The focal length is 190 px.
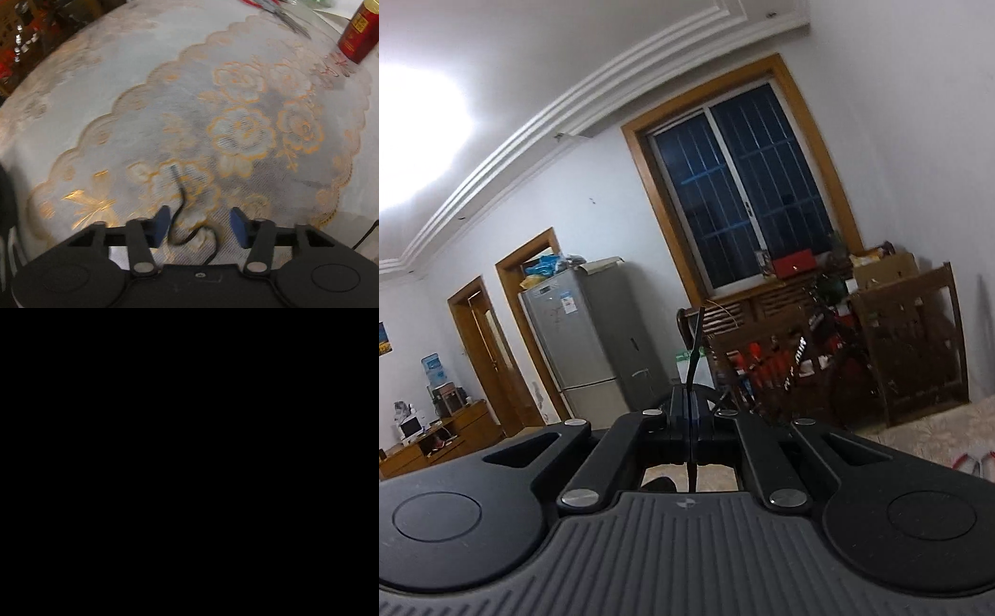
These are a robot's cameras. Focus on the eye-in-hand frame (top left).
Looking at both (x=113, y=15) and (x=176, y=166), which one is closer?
(x=176, y=166)

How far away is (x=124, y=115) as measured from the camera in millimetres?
207

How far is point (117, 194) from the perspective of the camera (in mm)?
176

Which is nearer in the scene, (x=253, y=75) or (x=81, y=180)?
(x=81, y=180)

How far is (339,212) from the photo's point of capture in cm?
16.5

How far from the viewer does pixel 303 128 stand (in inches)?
7.93

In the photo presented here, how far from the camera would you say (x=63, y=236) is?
0.16m

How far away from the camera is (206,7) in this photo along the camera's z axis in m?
0.29

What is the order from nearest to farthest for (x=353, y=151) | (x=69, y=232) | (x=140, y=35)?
(x=69, y=232), (x=353, y=151), (x=140, y=35)

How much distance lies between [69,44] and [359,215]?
543mm

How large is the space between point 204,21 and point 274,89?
0.590 ft

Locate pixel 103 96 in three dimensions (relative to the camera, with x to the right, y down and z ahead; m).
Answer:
(-0.109, -0.073, 0.218)

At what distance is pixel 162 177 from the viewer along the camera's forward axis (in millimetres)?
183

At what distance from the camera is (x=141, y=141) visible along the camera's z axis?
0.20 metres

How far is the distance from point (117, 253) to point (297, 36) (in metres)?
0.44

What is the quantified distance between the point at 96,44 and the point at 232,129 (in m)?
0.27

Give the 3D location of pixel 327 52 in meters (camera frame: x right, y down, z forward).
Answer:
(0.264, -0.205, 0.263)

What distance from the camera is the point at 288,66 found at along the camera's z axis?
0.24 metres

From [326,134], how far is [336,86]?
0.11 metres

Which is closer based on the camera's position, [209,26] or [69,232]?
[69,232]

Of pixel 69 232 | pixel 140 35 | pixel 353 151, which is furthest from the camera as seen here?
pixel 140 35

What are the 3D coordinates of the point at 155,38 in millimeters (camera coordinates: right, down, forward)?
(-55, -181, 257)

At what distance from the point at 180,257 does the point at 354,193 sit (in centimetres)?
22.3
